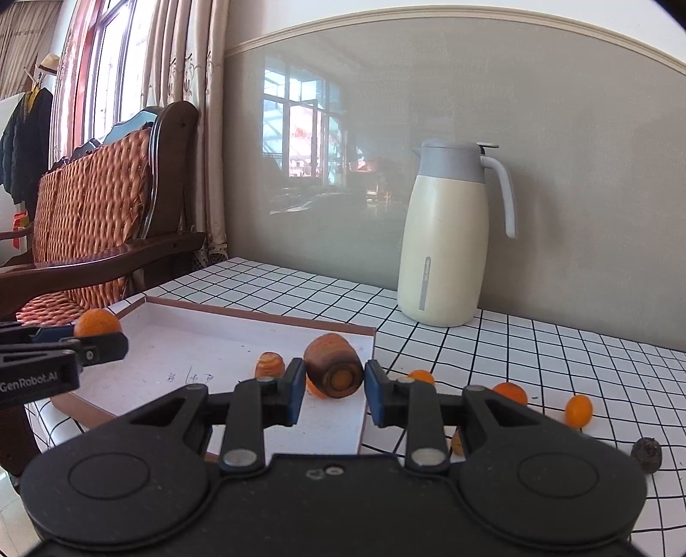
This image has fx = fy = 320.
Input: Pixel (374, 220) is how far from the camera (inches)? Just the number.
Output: 24.2
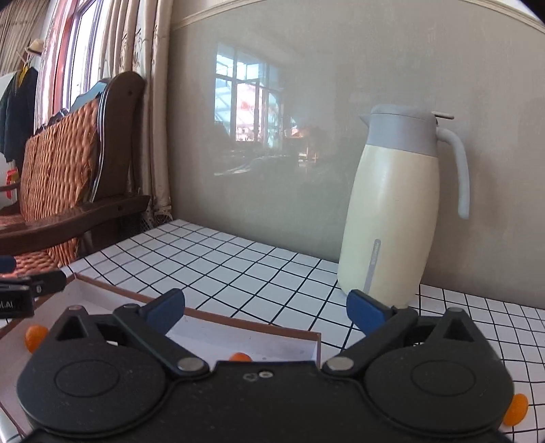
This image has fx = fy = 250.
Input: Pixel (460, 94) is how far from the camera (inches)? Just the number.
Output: 11.2
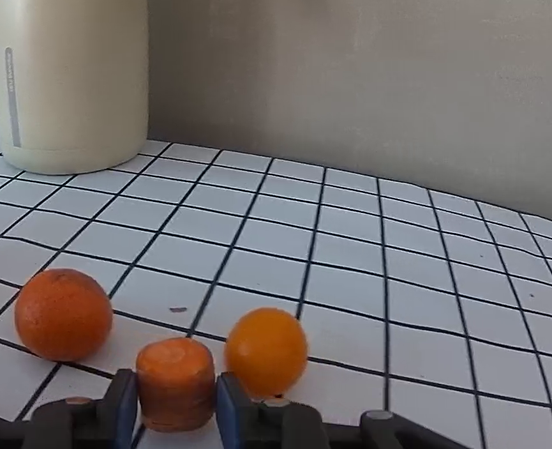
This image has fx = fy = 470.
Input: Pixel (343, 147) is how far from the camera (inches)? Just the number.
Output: 17.8
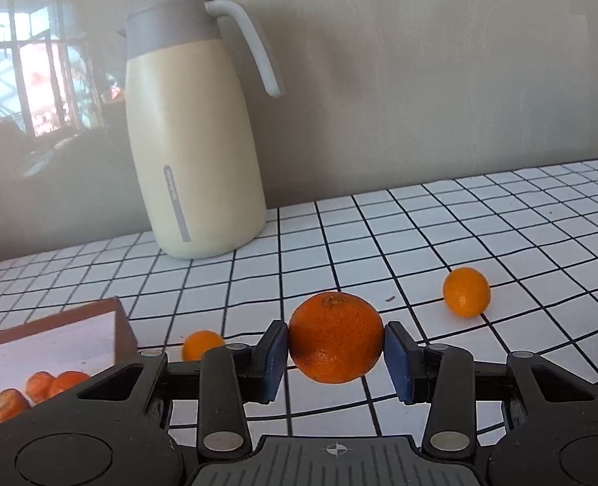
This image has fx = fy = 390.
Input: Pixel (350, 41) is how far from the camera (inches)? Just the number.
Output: 17.4
